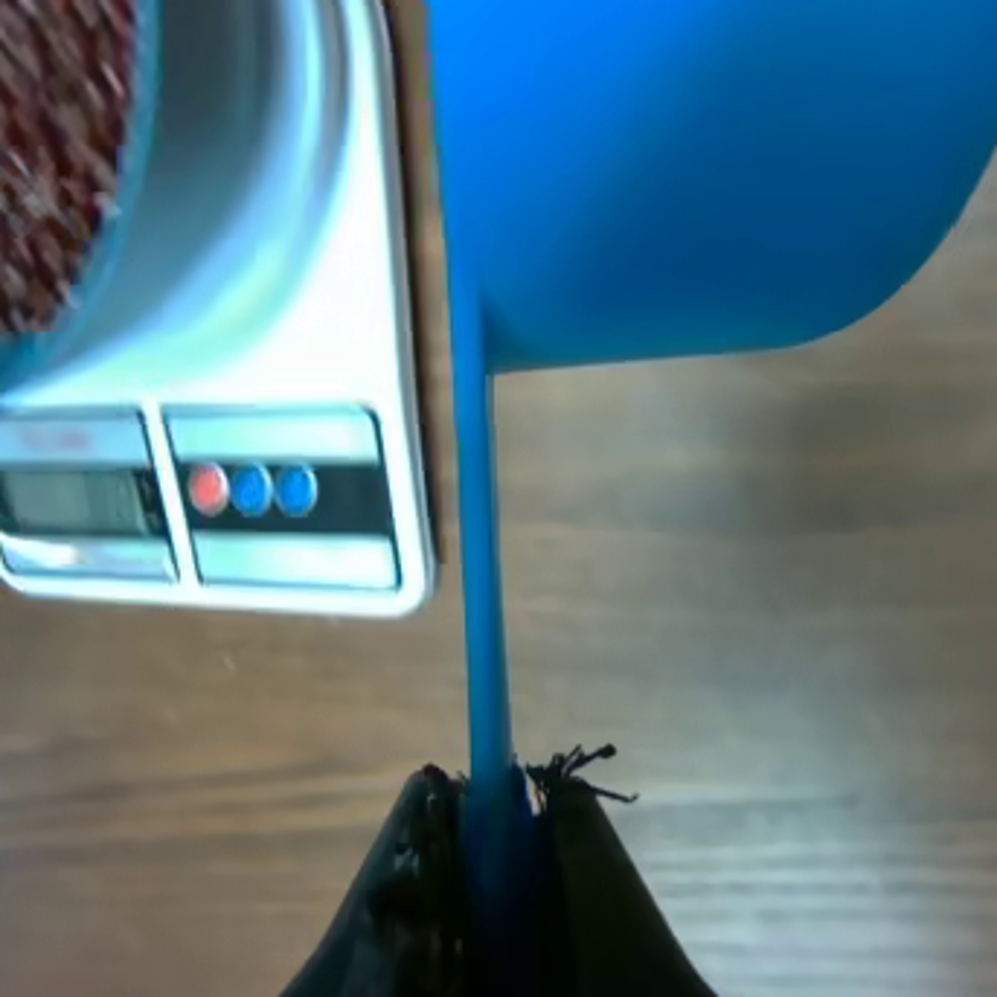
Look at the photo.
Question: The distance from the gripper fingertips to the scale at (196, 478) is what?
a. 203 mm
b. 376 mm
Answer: a

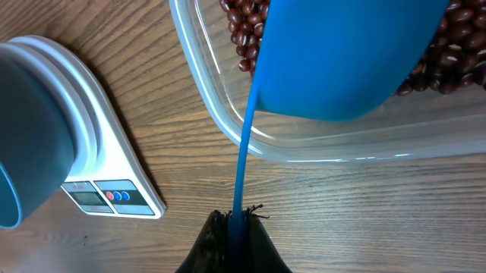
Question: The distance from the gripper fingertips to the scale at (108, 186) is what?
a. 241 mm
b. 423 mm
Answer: a

